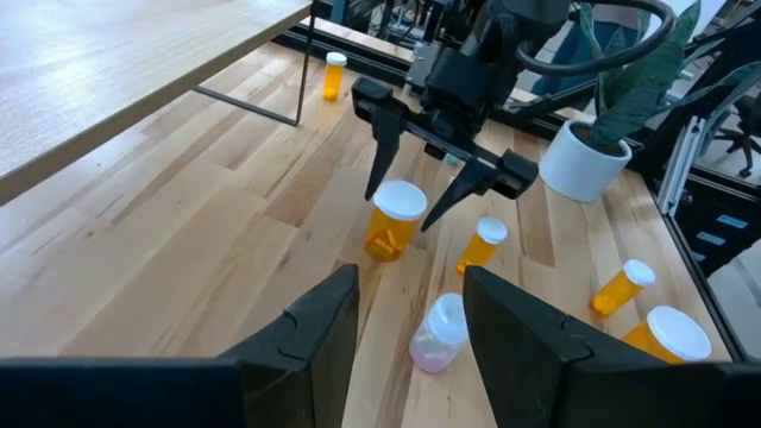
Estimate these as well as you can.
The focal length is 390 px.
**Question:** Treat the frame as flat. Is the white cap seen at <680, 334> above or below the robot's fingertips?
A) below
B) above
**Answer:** A)

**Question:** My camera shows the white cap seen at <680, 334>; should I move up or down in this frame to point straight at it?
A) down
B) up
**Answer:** A)

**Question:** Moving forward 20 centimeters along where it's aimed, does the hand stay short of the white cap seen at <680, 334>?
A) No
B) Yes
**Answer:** A)

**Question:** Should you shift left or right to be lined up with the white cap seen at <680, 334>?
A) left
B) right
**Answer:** B)

